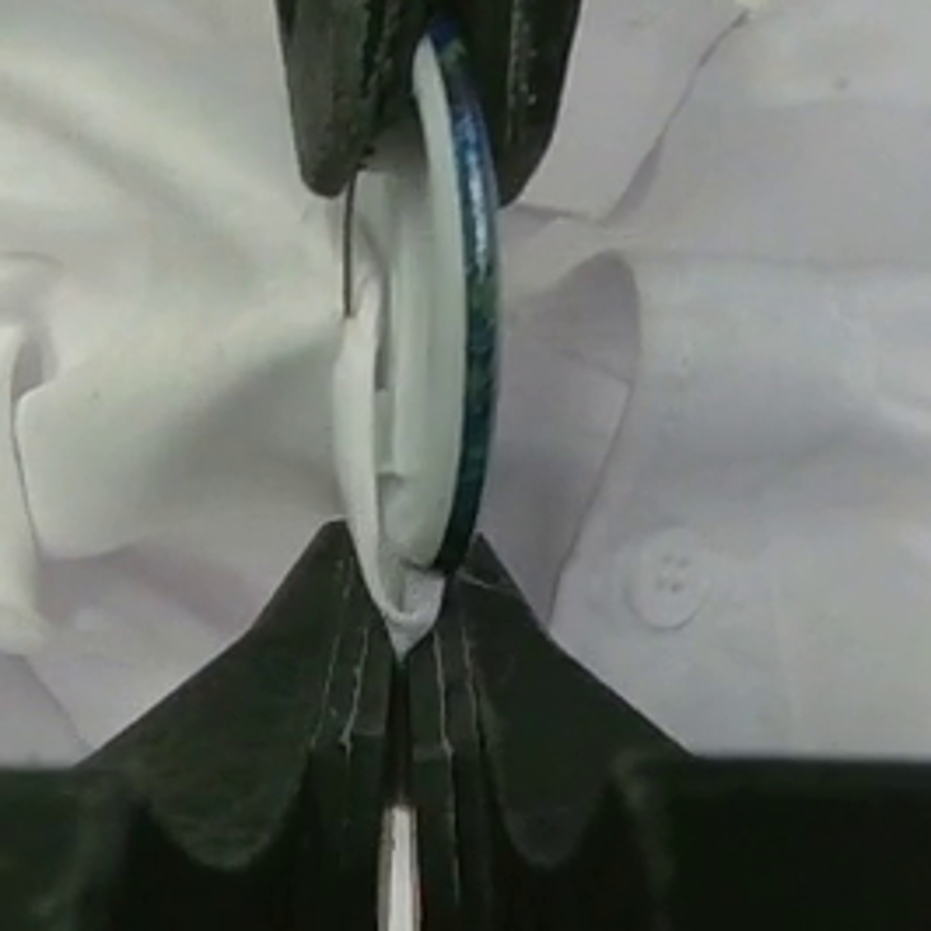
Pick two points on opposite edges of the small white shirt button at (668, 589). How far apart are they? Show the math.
True size ≈ 2.1 cm
Edges: (668, 533), (668, 628)
Apparent size = 628 − 533 = 95 px
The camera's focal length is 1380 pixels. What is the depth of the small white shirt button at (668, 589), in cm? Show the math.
Distance = focal length × true size ÷ apparent size = 1380 × 2.1 ÷ 95 = 30.5 cm
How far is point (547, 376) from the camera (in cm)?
32.5
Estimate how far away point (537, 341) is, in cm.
32.6
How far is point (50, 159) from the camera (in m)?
0.17
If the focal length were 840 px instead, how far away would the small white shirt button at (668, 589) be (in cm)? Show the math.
Distance = focal length × true size ÷ apparent size = 840 × 2.1 ÷ 95 = 18.6 cm
